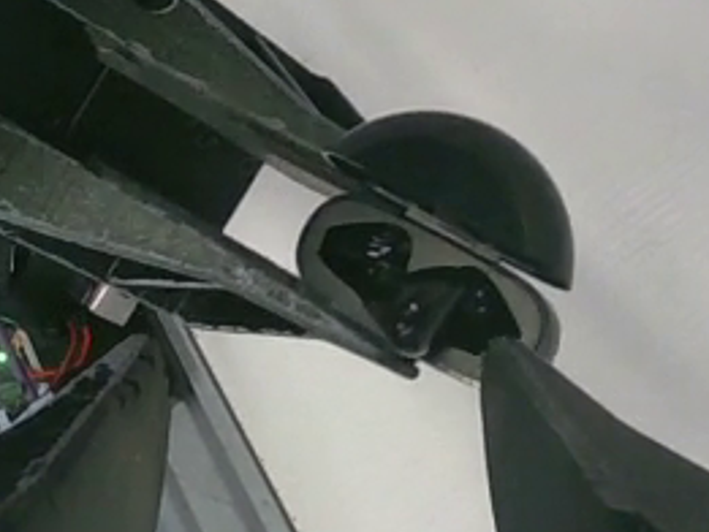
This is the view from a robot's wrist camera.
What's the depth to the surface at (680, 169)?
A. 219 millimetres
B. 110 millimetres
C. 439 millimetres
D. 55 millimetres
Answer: C. 439 millimetres
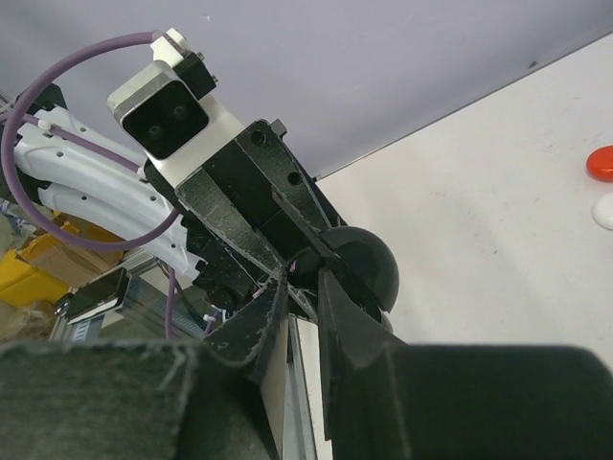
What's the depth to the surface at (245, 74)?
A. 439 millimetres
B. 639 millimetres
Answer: B. 639 millimetres
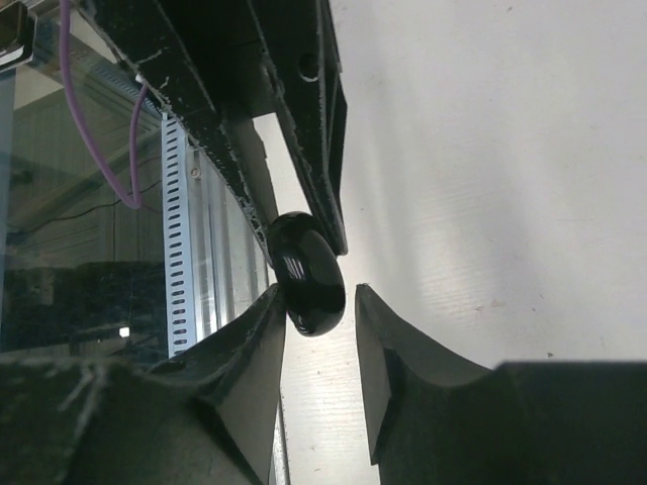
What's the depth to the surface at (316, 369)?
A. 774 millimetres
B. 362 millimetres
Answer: B. 362 millimetres
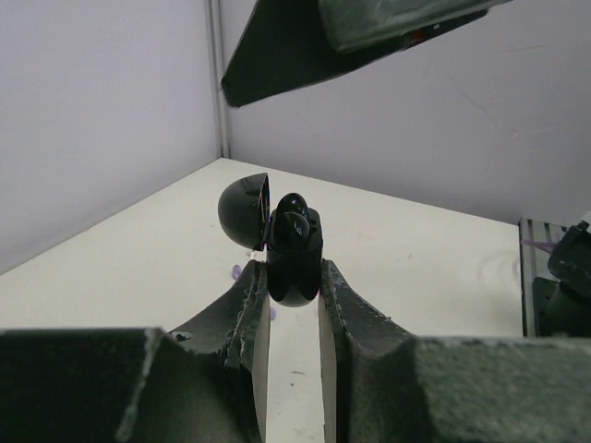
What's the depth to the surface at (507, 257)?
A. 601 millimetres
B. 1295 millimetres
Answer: A. 601 millimetres
